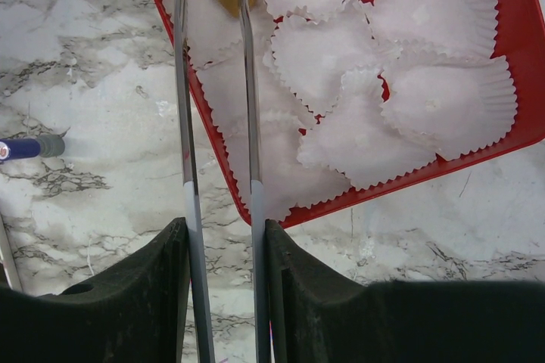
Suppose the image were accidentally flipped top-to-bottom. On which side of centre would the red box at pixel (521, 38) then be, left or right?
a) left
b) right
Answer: b) right
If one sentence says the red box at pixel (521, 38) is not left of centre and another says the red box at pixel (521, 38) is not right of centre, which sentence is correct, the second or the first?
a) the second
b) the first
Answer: b) the first
